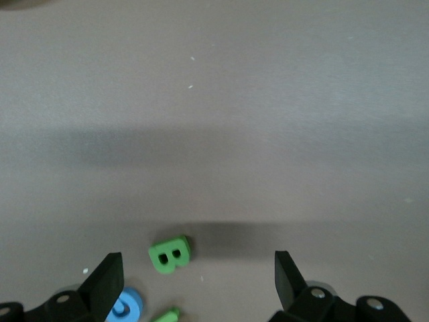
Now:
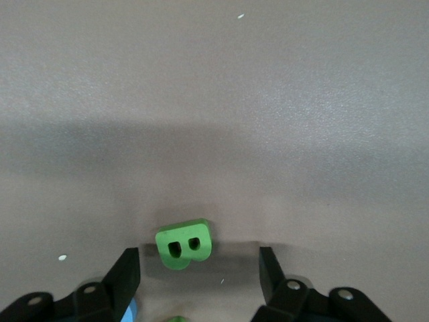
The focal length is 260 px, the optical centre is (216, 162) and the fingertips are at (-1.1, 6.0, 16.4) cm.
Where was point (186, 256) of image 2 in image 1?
[171, 263]
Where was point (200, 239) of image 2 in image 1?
[180, 251]
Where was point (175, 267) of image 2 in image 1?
[164, 271]
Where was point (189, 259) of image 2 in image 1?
[174, 266]
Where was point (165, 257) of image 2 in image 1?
[156, 264]
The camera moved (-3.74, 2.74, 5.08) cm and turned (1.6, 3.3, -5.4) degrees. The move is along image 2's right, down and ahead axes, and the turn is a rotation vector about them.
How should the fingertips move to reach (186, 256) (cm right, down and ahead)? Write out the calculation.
In image 1: (171, 263)
Lens distortion: small
Corrected for the turn = (171, 263) rotated by (-1.6, -3.3, 5.4) degrees = (145, 267)
Disparity in x = 145 - 186 = -41 px
Pixels from centre = 145 - 216 = -71 px
Depth = (focal length * move right - pixels from centre * move ahead) / disparity = (260 * (-3.74) - (-71) * 5.08) / (-41) = (-972.4 - (-360.68)) / (-41) = -611.72 / (-41) = 14.9 cm
Right of the camera = (x - centre x) * depth / focal length = (186 - 216) * 14.9 / 260 = -1.7 cm
Down from the camera = (y - centre y) * depth / focal length = (256 - 162) * 14.9 / 260 = 5.4 cm
Offset = (right, down, depth) - fingertips = (-1.7, 5.4, 14.9) - (-1.1, 6.0, 16.4) = (-0.6, -0.6, -1.5) cm
Would the fingertips close on that exact spot? yes
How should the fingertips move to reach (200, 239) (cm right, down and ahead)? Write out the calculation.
In image 1: (180, 251)
Lens distortion: small
Corrected for the turn = (180, 251) rotated by (-1.6, -3.3, 5.4) degrees = (155, 256)
Disparity in x = 155 - 200 = -45 px
Pixels from centre = 155 - 216 = -61 px
Depth = (focal length * move right - pixels from centre * move ahead) / disparity = (260 * (-3.74) - (-61) * 5.08) / (-45) = (-972.4 - (-309.88)) / (-45) = -662.52 / (-45) = 14.7 cm
Right of the camera = (x - centre x) * depth / focal length = (200 - 216) * 14.7 / 260 = -0.9 cm
Down from the camera = (y - centre y) * depth / focal length = (239 - 162) * 14.7 / 260 = 4.4 cm
Offset = (right, down, depth) - fingertips = (-0.9, 4.4, 14.7) - (-1.1, 6.0, 16.4) = (0.2, -1.6, -1.7) cm
Would the fingertips close on that exact spot? maybe
